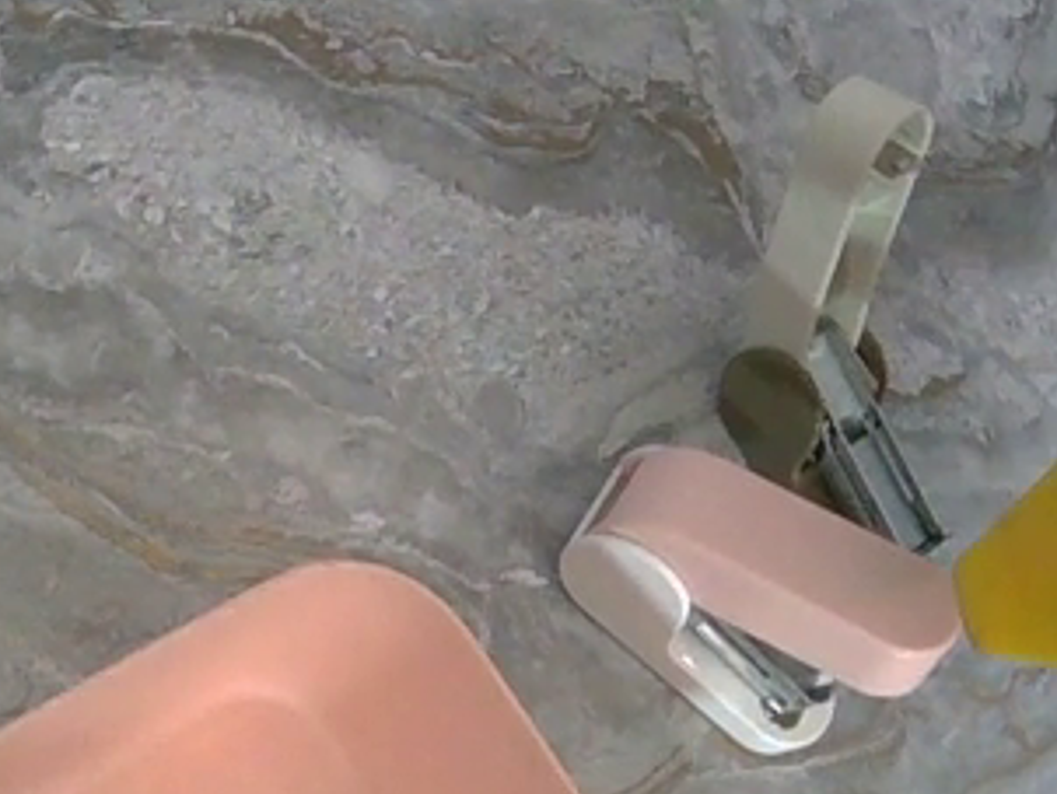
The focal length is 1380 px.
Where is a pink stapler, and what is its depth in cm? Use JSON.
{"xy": [747, 592], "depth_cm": 24.2}
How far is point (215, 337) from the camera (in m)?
0.251
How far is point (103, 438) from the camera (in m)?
0.234
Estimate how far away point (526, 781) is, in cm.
20.1
